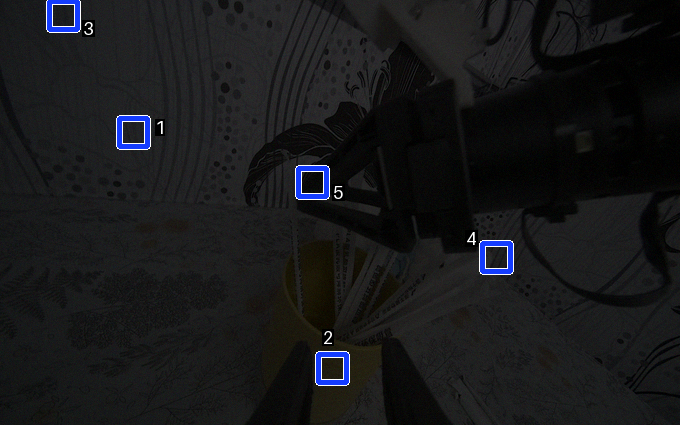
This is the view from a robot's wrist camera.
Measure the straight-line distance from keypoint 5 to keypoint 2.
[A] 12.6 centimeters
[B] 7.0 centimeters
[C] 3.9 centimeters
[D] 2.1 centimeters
A
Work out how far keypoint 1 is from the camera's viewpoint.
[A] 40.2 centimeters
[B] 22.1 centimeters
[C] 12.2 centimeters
A
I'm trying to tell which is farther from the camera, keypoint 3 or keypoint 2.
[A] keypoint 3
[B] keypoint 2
A
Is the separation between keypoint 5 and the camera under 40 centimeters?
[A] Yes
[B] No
A
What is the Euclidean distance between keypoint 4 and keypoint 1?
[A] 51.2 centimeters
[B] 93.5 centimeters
B
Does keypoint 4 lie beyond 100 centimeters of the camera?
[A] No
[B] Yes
A
